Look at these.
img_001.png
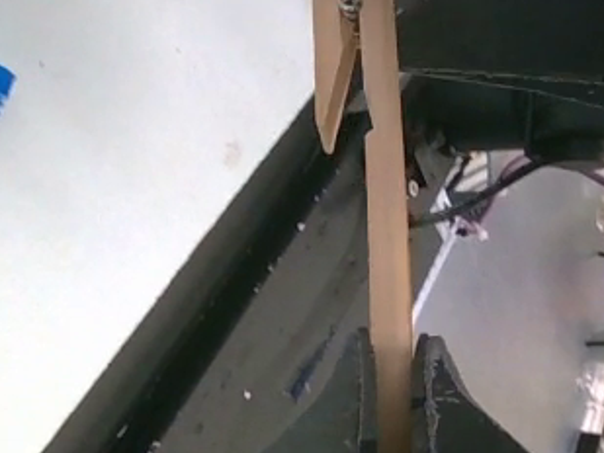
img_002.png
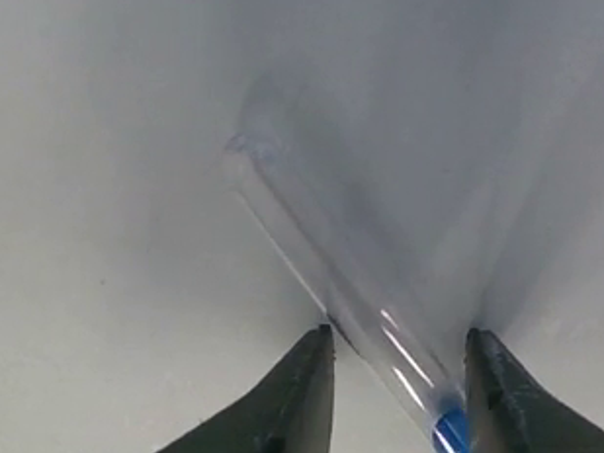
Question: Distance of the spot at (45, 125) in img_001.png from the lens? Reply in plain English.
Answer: The depth is 28.8 centimetres.

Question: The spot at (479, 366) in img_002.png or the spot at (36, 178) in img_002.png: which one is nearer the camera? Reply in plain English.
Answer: The spot at (479, 366) in img_002.png is in front.

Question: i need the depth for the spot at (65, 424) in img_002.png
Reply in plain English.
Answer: Roughly 16.9 centimetres from the viewpoint.

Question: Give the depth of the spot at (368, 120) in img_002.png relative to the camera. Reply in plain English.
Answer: Somewhere near 12.9 centimetres.

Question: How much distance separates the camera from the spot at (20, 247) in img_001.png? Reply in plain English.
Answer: Estimated at 28.0 centimetres.

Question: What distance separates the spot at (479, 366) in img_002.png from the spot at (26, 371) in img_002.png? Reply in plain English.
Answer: They're about 9.5 centimetres apart.

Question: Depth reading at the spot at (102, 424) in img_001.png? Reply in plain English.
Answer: Its depth is about 31.1 centimetres.

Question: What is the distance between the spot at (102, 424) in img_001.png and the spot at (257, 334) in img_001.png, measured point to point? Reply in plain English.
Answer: About 8.9 centimetres apart.

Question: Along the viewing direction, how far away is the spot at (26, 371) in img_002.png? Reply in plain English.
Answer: Somewhere near 16.4 centimetres.

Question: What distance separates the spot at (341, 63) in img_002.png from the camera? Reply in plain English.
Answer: Around 12.6 centimetres.

